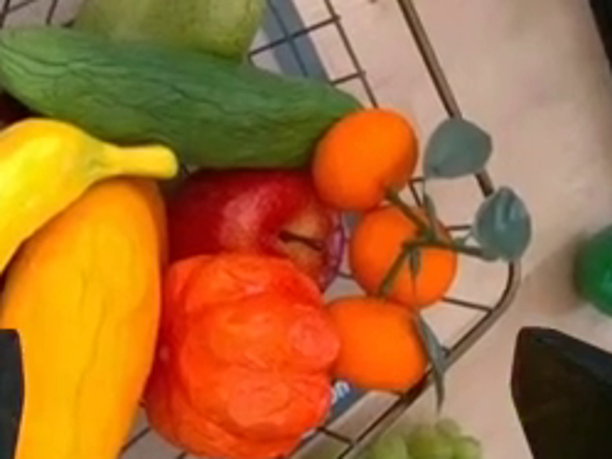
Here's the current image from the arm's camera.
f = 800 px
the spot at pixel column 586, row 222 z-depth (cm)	58.4
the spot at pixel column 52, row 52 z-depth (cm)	24.5
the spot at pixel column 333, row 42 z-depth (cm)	45.0
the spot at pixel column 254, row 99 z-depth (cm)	30.0
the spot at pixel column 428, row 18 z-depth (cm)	49.6
